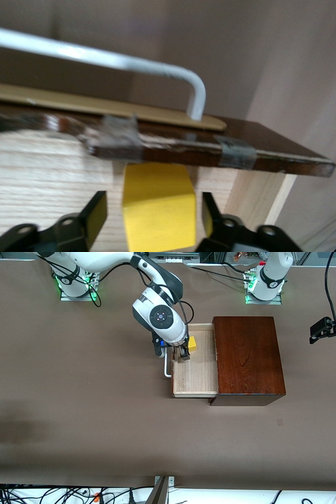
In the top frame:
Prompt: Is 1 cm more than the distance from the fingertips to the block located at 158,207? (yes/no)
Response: no

